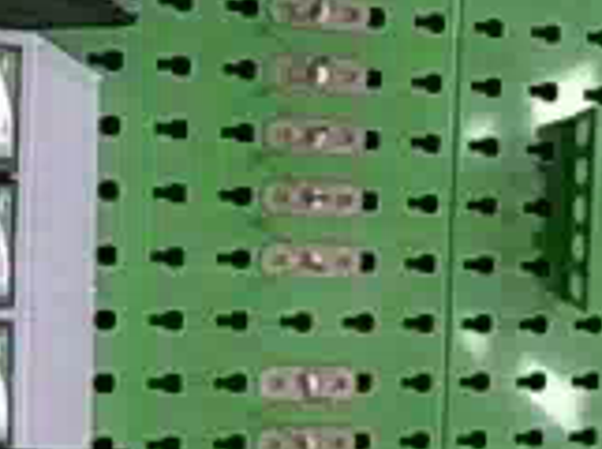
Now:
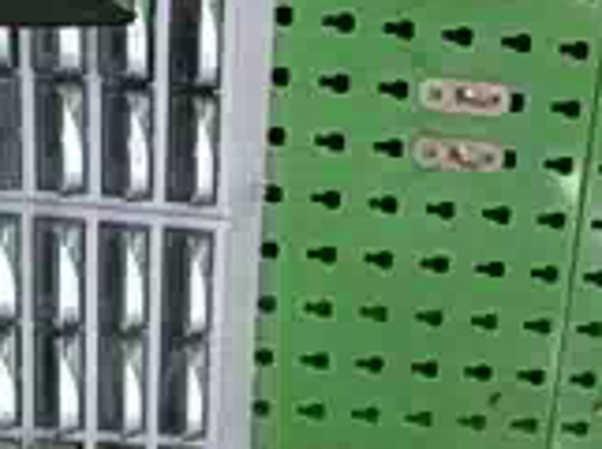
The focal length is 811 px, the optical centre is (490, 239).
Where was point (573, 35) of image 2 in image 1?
[417, 309]
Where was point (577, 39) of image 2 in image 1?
[421, 312]
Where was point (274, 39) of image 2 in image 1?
[95, 345]
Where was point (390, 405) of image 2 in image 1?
out of view
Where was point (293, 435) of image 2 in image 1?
out of view
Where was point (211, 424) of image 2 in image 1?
out of view
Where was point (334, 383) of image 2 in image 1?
out of view
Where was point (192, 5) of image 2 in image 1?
out of view
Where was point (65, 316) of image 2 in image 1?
out of view
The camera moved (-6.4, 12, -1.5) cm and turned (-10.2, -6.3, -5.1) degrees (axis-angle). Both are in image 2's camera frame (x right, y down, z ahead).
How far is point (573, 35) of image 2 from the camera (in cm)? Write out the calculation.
Match in image 1: (417, 309)
Lens distortion: small
Without the rotation = (417, 309) rotated by (10.2, 6.3, 5.1) degrees = (507, 162)
Parallax in y = 162 - 35 = 127 px
Pixels from centre = 162 - 239 = -77 px
Depth = (focal length × move down - pixels from centre × move ahead) / parallax = (811 × 12 - (-77) × (-1.5)) / 127 = (9732 - 115.5) / 127 = 9616.5 / 127 = 75.7 cm
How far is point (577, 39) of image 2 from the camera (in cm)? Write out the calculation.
Match in image 1: (421, 312)
Lens distortion: small
Without the rotation = (421, 312) rotated by (10.2, 6.3, 5.1) degrees = (511, 165)
Parallax in y = 165 - 39 = 126 px
Pixels from centre = 165 - 239 = -74 px
Depth = (focal length × move down - pixels from centre × move ahead) / parallax = (811 × 12 - (-74) × (-1.5)) / 126 = (9732 - 111) / 126 = 9621 / 126 = 76.4 cm
